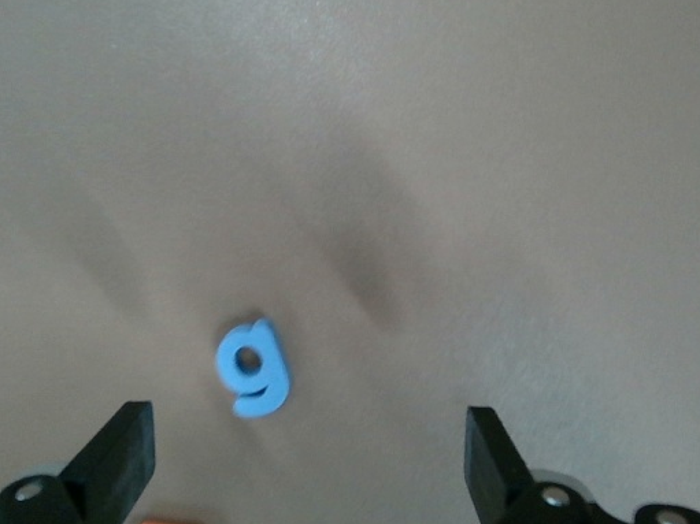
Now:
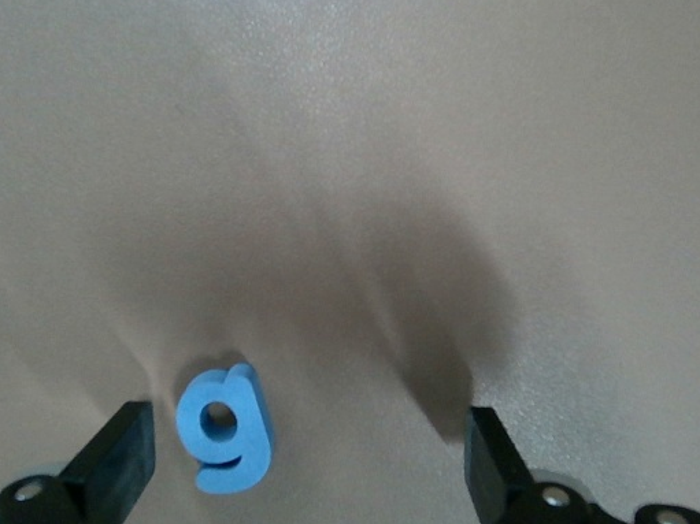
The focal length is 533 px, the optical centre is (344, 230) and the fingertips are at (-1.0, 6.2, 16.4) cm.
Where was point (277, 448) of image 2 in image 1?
[293, 381]
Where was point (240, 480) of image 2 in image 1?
[265, 406]
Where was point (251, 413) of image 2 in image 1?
[272, 355]
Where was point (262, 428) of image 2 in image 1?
[281, 367]
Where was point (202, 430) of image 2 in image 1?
[235, 368]
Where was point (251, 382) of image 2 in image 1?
[271, 331]
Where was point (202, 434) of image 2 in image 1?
[235, 371]
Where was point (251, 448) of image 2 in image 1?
[273, 381]
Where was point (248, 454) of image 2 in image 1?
[271, 386]
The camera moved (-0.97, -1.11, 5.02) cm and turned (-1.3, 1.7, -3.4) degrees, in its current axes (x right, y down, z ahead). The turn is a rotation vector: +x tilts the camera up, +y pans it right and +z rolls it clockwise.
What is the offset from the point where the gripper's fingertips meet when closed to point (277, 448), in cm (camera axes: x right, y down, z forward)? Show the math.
In image 1: (293, 381)
Lens distortion: small
With the camera's turn undone = (293, 381) rotated by (1.3, -1.7, 3.4) degrees = (269, 365)
Parallax in y = 365 − 448 = -83 px
Pixels from centre = 365 − 230 = 135 px
Depth = (focal length × move down − pixels from centre × move ahead) ÷ parallax = (533 × (-1.11) − 135 × 5.02) ÷ (-83) = (-591.63 − 677.7) ÷ (-83) = -1269.33 ÷ (-83) = 15.3 cm
Right of the camera = (x − centre x) × depth ÷ focal length = (277 − 344) × 15.3 ÷ 533 = -1.9 cm
Down from the camera = (y − centre y) × depth ÷ focal length = (448 − 230) × 15.3 ÷ 533 = 6.3 cm
From the fingertips = (right, down, depth) − fingertips = (-1.9, 6.3, 15.3) − (-1.0, 6.2, 16.4) = (-0.9, 0.1, -1.1) cm
Between the fingers? yes
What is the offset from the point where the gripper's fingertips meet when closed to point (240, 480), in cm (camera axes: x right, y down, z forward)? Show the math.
In image 1: (265, 406)
Lens distortion: small
With the camera's turn undone = (265, 406) rotated by (1.3, -1.7, 3.4) degrees = (239, 388)
Parallax in y = 388 − 480 = -92 px
Pixels from centre = 388 − 230 = 158 px
Depth = (focal length × move down − pixels from centre × move ahead) ÷ parallax = (533 × (-1.11) − 158 × 5.02) ÷ (-92) = (-591.63 − 793.16) ÷ (-92) = -1384.79 ÷ (-92) = 15.1 cm
Right of the camera = (x − centre x) × depth ÷ focal length = (240 − 344) × 15.1 ÷ 533 = -2.9 cm
Down from the camera = (y − centre y) × depth ÷ focal length = (480 − 230) × 15.1 ÷ 533 = 7.1 cm
From the fingertips = (right, down, depth) − fingertips = (-2.9, 7.1, 15.1) − (-1.0, 6.2, 16.4) = (-1.9, 0.9, -1.3) cm
Between the fingers? yes
